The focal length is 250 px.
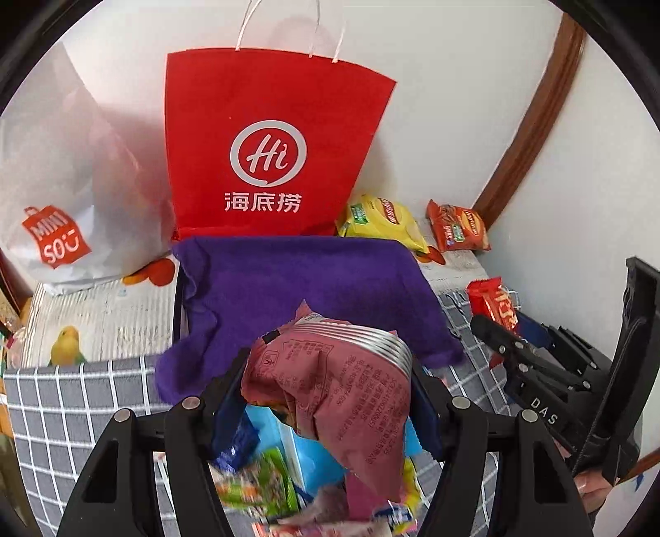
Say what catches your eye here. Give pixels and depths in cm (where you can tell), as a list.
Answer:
- red paper bag (264, 157): 24.4 cm
- purple cloth-lined tray (297, 285): 33.6 cm
- crumpled maroon snack bag (342, 393): 7.9 cm
- white plastic bag (62, 198)

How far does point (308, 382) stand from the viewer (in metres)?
0.082

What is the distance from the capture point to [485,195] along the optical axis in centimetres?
54.9

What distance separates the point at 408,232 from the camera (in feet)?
1.435

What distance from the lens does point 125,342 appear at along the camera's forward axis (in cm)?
22.4

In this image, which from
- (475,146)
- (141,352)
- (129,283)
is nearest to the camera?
(141,352)

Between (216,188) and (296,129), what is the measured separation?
0.113m

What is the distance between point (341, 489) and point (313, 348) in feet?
0.666

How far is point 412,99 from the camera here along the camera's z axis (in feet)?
1.073

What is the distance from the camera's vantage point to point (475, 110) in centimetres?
35.5

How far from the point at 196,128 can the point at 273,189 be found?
0.119 meters

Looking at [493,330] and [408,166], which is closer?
[493,330]

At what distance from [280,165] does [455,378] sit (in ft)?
1.176

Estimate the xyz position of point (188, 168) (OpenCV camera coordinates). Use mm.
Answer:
(-148, -128, 224)

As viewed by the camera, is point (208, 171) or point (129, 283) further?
point (129, 283)

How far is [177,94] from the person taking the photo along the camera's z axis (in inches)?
5.98

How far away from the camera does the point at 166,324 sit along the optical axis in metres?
0.256

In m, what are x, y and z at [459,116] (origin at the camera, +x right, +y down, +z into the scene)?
(0.263, -0.335, 0.364)
